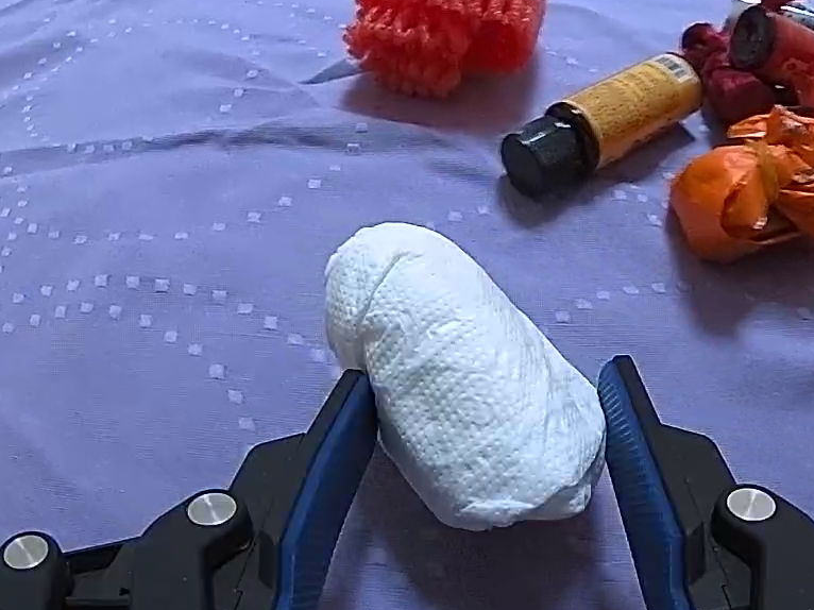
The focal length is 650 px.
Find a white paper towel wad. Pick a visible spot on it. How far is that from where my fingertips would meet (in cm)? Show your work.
Where the fingertips would meet: at (479, 392), depth ≈ 13.1 cm
White paper towel wad: at (496, 430), depth ≈ 10.0 cm
Forward = object depth − fingertip depth = 10.0 − 13.1 = -3.1 cm
Right of the fingertips ≈ 0.3 cm
Down from the fingertips ≈ -0.2 cm
Straight-line distance = √(forward² + right² + down²) = √((-3.1)² + 0.3² + (-0.2)²) = 3.1 cm
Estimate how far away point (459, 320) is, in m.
0.110
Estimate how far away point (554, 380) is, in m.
0.107
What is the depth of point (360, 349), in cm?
11.4
